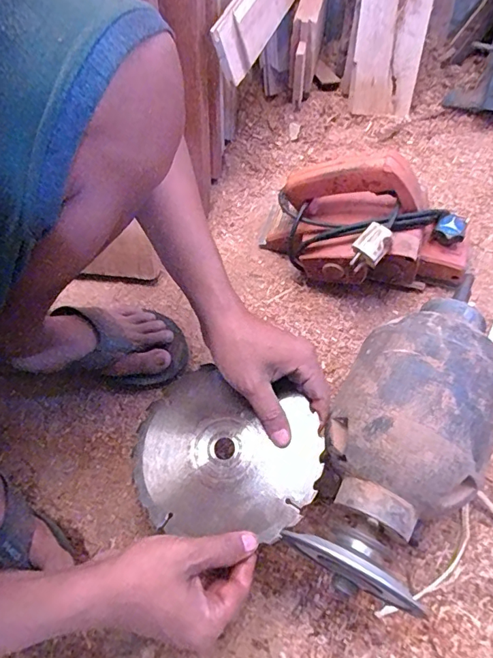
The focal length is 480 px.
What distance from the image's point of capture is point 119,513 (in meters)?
0.54

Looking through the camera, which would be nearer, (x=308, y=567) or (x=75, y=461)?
(x=308, y=567)

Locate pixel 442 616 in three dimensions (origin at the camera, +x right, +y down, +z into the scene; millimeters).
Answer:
(191, 279, 464)

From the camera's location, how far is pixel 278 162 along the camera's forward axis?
79.9cm

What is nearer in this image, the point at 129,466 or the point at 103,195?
the point at 103,195

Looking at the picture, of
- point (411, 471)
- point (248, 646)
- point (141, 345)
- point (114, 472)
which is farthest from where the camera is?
point (141, 345)

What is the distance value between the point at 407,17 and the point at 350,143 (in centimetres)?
20.0

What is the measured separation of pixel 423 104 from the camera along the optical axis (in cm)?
84.9

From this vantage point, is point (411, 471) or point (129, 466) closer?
point (411, 471)

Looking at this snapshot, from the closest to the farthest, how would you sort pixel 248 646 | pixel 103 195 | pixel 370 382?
pixel 103 195 < pixel 370 382 < pixel 248 646

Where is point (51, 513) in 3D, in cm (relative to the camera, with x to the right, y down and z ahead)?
(-22.6, 21.4, 55.3)

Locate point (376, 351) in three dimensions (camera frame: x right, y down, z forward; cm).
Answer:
(11.7, 2.0, 42.9)

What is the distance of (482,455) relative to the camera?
378 millimetres

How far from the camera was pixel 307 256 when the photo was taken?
631 millimetres

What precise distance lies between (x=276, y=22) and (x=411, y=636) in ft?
2.72

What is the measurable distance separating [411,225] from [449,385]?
279mm

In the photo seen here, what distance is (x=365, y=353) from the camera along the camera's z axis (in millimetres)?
444

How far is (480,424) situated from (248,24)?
62.3 cm

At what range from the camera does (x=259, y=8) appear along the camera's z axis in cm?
70.1

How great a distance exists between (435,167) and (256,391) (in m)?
0.59

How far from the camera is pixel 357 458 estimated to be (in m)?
0.39

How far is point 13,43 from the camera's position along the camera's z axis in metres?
0.25

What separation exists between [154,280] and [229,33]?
0.36 metres
